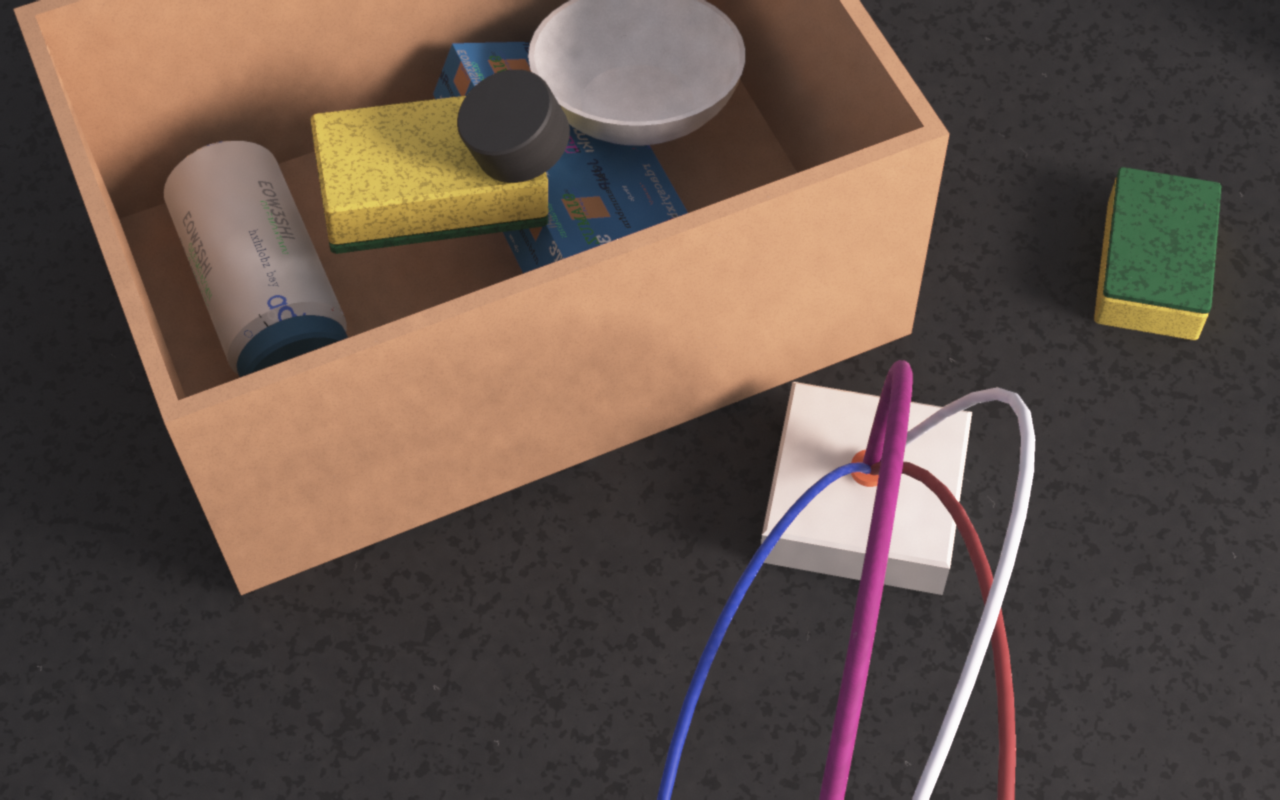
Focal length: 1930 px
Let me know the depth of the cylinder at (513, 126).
938 mm
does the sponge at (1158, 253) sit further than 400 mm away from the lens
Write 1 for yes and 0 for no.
1
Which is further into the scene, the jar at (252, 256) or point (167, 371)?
the jar at (252, 256)
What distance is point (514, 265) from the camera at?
1068 mm
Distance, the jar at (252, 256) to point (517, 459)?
174 mm
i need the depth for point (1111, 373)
1029 mm
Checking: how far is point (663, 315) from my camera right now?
923 mm
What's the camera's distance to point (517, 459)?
975 mm
